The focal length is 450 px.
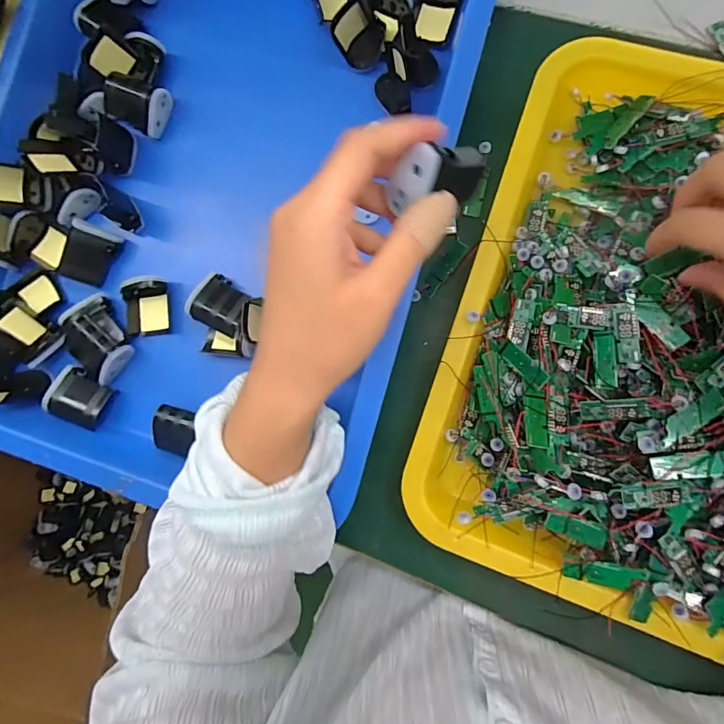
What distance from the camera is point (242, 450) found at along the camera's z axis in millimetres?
212

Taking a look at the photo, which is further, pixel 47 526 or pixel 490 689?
pixel 47 526

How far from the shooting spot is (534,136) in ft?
0.877

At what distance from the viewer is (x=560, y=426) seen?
10.43 inches

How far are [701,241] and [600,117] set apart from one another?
5.48 inches

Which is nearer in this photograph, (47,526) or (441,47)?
(441,47)

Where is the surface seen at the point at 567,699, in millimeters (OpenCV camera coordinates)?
(108, 172, 252)

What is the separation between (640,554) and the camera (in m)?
0.262

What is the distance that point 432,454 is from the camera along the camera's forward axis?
28.5cm

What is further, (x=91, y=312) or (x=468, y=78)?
(x=91, y=312)

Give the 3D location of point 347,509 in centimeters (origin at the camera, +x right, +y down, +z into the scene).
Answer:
(-0.8, 8.6, 28.7)

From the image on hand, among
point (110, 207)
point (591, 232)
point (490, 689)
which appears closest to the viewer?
point (490, 689)

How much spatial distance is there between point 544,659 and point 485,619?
4.6 centimetres

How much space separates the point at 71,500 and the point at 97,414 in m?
0.851

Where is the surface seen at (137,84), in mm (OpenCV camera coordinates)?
(-161, -202, 313)

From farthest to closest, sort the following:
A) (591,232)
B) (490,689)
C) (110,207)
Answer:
1. (110,207)
2. (591,232)
3. (490,689)

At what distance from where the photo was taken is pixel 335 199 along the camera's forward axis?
0.561 feet

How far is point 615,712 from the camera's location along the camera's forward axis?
9.46 inches

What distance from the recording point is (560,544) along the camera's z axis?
28.5cm

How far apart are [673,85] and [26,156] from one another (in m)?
0.430

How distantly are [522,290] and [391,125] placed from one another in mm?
147

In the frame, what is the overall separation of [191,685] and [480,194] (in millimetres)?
325

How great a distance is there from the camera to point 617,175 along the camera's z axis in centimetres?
27.3
